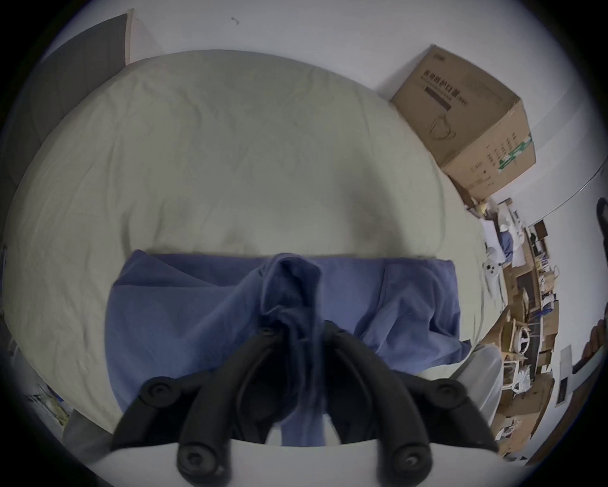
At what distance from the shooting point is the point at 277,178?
0.219 m

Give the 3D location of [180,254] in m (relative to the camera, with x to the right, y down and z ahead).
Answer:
(-0.117, 0.009, 0.144)

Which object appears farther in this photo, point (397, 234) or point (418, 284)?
point (397, 234)

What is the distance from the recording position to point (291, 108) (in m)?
0.305

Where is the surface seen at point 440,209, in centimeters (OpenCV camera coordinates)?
(34.4, -8.8, 36.8)

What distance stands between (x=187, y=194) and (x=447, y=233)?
1.652ft

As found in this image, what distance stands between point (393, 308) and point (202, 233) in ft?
0.710

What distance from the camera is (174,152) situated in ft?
0.592

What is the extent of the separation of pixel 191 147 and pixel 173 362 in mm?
250

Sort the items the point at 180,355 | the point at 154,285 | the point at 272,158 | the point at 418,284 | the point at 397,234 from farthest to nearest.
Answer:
the point at 397,234 → the point at 272,158 → the point at 418,284 → the point at 154,285 → the point at 180,355

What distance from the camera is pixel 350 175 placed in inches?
10.73

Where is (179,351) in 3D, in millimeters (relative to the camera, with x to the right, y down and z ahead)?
(-96, 82, 100)

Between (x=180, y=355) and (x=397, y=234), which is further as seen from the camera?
(x=397, y=234)

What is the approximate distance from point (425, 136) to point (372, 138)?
19.11 inches

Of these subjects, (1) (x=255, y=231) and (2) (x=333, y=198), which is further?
(2) (x=333, y=198)

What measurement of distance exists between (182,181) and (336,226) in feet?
0.644

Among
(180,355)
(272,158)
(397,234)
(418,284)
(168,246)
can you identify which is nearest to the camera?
(180,355)

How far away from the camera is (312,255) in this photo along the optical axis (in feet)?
0.643

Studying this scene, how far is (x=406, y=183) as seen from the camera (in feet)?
1.114

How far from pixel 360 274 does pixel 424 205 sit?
27.5 cm

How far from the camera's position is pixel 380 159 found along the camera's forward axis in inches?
13.24

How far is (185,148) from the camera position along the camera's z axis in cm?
18.8

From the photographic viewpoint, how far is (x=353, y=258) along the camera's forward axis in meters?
0.206
